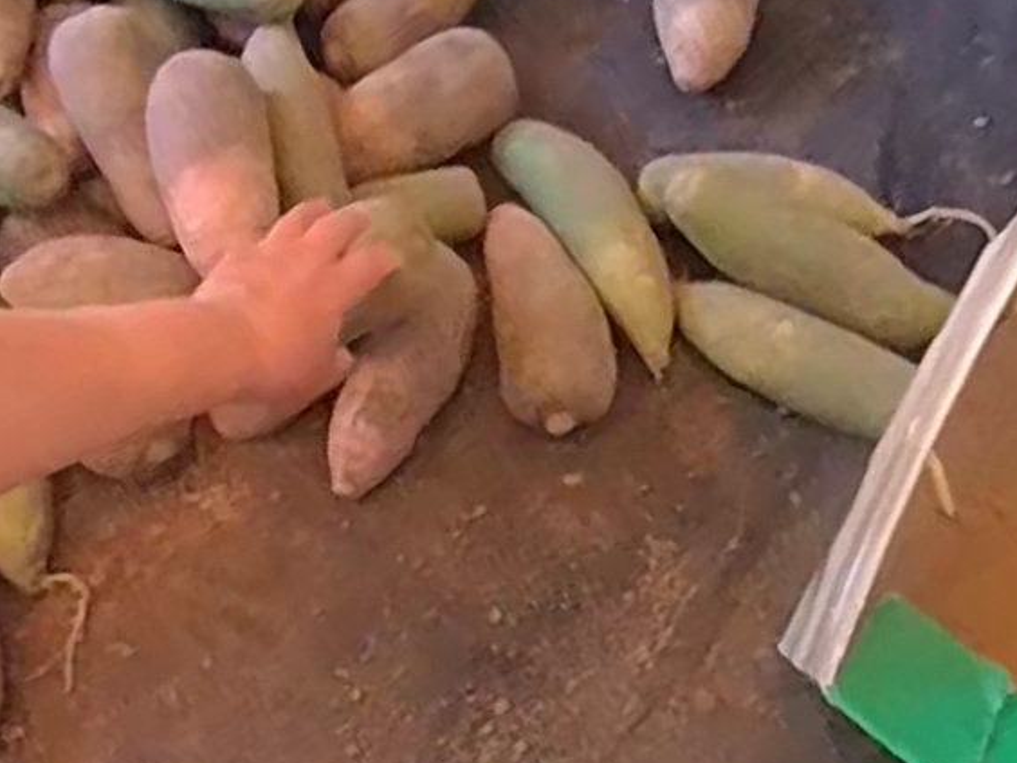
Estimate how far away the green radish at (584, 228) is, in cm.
83.3
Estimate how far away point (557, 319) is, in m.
0.777
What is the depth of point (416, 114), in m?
0.813
